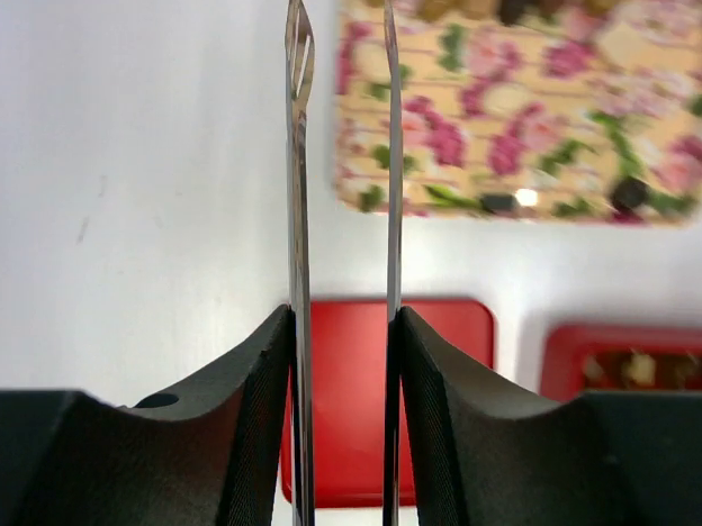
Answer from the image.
the spot at (174, 174) z-depth (mm) = 364
true distance the spot at (542, 32) to the spot at (419, 48) (mm) = 98
Euclidean distance the spot at (174, 174) to the spot at (253, 406) (mm) = 331
3D distance between the spot at (368, 498) and the spot at (197, 356) (mm) = 198
the spot at (542, 32) depth (mm) = 345
distance camera to the spot at (314, 34) (mm) = 350
the spot at (368, 498) z-depth (mm) = 391
